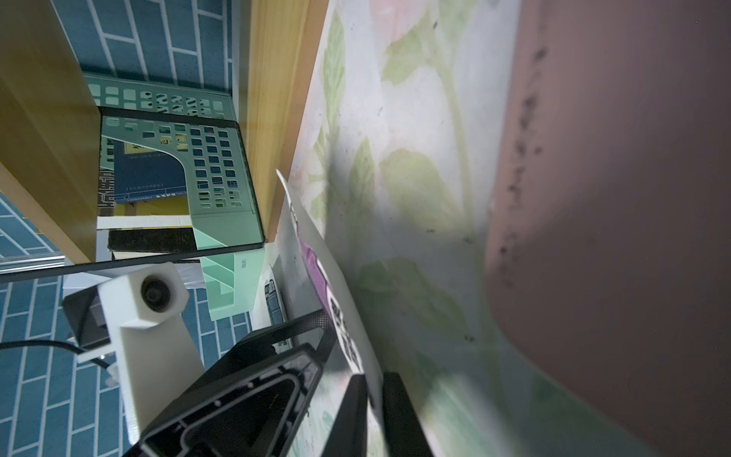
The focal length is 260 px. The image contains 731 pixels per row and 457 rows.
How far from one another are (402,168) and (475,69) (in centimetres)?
4.1

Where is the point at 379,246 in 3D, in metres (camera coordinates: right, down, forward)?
(0.005, 0.005, 0.127)

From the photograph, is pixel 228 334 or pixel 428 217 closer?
pixel 428 217

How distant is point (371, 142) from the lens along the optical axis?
0.12 metres

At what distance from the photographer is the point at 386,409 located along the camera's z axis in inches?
3.05

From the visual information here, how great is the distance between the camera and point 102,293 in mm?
135

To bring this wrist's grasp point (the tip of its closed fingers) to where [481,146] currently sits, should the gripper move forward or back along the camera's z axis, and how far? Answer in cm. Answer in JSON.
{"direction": "back", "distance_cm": 1.9}

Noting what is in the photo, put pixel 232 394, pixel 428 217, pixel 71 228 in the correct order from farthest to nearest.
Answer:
pixel 71 228, pixel 232 394, pixel 428 217

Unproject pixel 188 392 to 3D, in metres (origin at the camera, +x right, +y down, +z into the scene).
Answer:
(-0.095, 0.077, 0.135)

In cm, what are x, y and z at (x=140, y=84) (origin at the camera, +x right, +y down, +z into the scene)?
(-39.1, -24.1, 43.8)

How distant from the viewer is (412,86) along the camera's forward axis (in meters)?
0.10

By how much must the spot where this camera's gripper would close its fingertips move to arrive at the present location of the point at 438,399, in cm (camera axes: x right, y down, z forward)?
(2.7, 1.1, 0.9)

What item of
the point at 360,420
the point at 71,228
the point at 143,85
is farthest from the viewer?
the point at 143,85

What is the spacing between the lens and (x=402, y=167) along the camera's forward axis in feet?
0.35

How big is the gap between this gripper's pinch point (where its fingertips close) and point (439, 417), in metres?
0.04

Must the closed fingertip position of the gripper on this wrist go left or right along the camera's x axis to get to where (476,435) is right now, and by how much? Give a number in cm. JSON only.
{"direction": "right", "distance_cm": 3.7}

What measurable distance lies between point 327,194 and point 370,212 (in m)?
0.05

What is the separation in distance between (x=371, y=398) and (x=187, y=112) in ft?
1.80

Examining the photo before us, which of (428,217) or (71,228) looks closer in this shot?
(428,217)

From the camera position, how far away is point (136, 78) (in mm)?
449

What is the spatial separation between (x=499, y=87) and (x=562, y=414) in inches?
3.20

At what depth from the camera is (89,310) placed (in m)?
0.14

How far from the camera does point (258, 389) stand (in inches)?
4.91

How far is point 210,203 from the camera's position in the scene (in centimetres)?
38.1

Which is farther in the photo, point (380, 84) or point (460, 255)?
point (380, 84)

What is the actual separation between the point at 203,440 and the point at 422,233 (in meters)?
0.13

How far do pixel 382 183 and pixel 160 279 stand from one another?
143 millimetres
